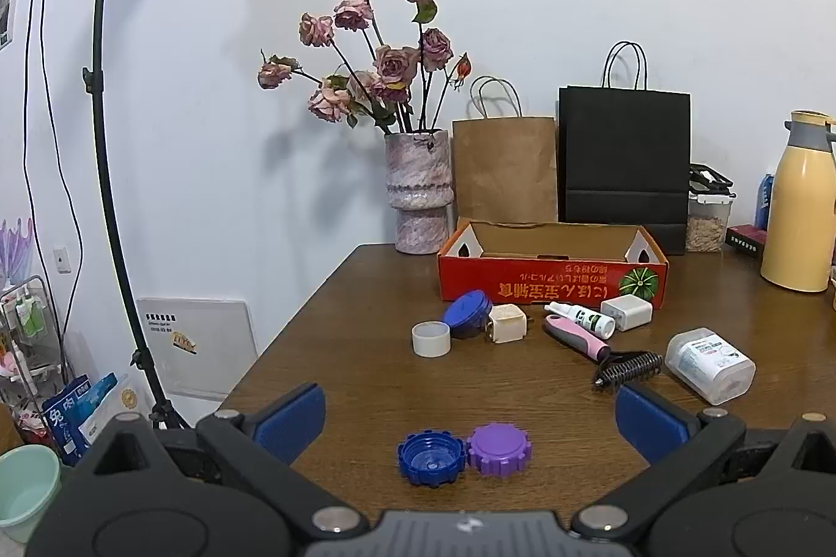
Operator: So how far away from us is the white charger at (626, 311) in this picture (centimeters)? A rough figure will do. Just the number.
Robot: 54
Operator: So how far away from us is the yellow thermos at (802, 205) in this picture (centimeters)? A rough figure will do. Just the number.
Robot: 60
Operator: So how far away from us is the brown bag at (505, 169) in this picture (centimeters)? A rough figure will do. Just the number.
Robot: 86
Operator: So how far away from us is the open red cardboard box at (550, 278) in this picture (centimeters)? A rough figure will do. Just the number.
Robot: 62
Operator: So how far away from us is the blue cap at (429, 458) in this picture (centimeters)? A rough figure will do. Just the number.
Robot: 33
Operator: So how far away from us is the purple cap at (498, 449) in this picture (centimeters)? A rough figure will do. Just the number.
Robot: 34
